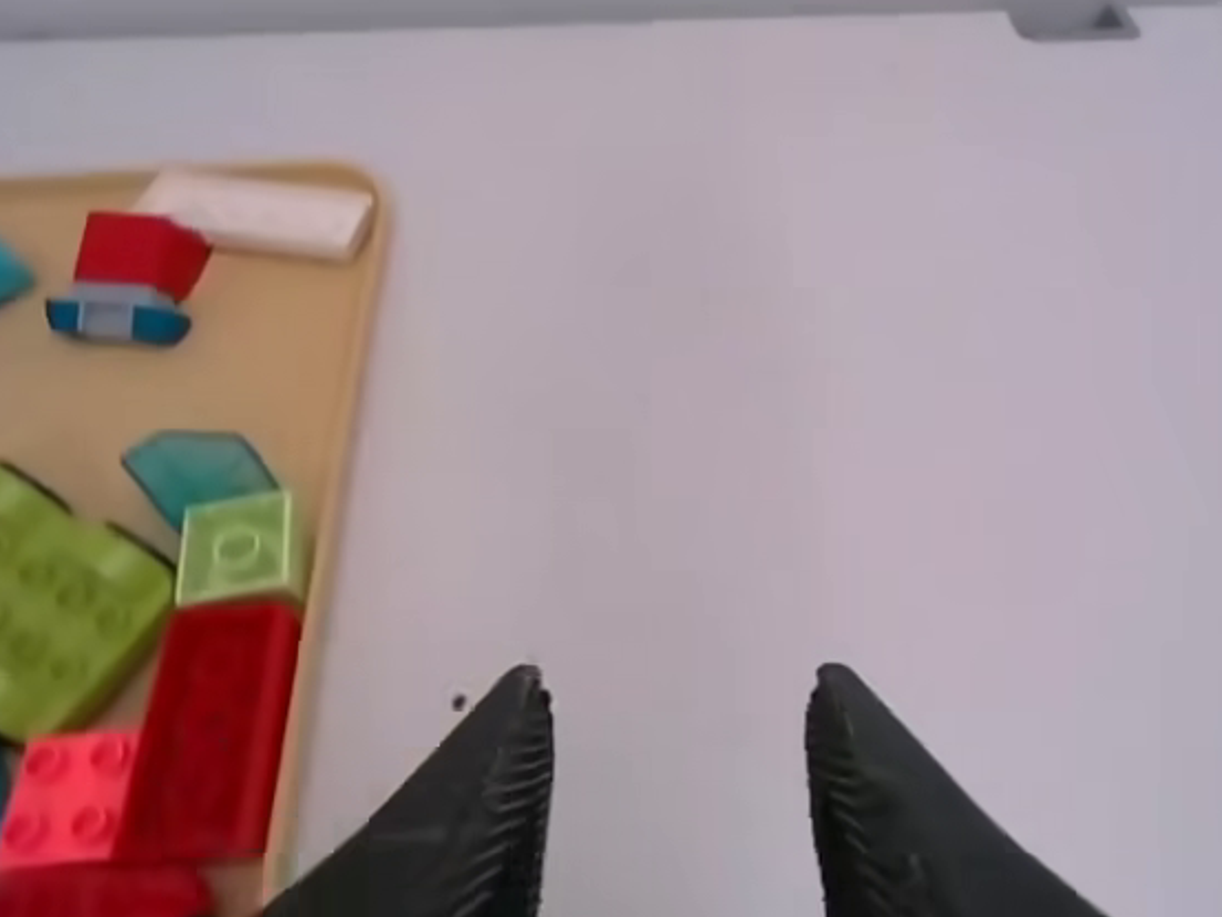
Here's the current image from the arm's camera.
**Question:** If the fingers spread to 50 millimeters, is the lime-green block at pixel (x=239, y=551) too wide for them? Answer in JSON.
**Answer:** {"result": false}

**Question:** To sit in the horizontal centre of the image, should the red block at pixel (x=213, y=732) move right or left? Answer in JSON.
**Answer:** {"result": "right"}

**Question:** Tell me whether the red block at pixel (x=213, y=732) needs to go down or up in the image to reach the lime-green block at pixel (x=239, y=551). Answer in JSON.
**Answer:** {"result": "up"}

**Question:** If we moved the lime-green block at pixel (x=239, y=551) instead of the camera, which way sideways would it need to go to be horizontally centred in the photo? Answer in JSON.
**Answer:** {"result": "right"}

